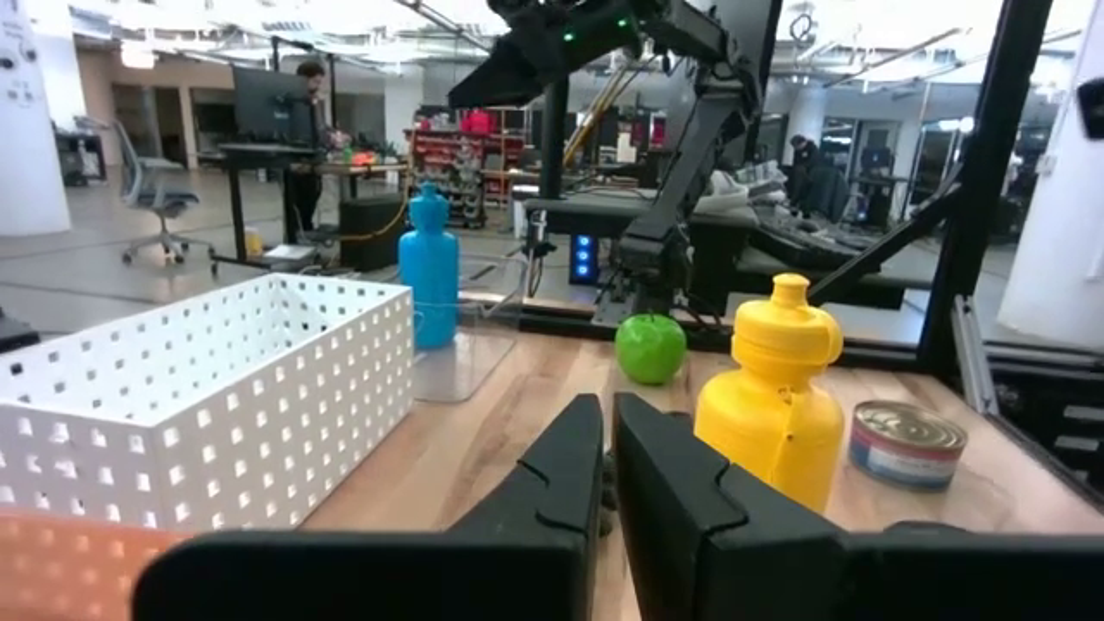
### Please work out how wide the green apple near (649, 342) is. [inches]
3.0 in

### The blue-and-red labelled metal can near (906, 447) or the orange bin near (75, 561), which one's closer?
The orange bin

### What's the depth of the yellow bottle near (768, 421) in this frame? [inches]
10.3 in

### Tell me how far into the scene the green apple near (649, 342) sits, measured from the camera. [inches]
24.1 in

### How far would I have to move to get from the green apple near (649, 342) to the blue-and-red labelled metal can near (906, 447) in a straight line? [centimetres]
25.7 cm

